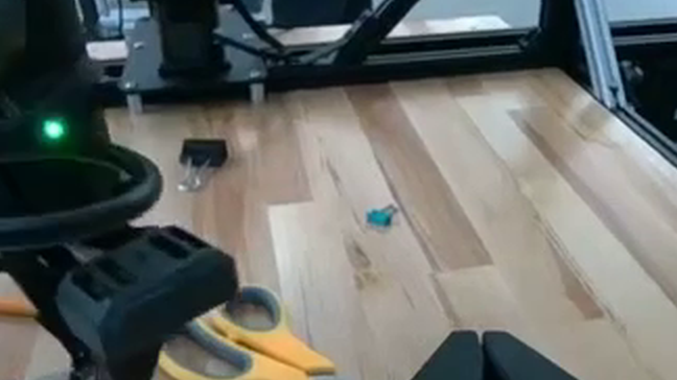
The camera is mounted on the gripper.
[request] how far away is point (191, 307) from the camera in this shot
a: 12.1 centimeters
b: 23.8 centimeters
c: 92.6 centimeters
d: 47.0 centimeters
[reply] b
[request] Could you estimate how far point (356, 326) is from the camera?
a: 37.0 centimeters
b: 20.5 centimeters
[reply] a
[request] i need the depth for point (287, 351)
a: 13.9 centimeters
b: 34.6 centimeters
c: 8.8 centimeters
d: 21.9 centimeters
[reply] b
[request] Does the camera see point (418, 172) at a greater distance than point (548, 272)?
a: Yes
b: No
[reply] a
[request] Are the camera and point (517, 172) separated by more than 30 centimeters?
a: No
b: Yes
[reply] b
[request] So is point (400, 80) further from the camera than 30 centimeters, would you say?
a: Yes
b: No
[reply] a
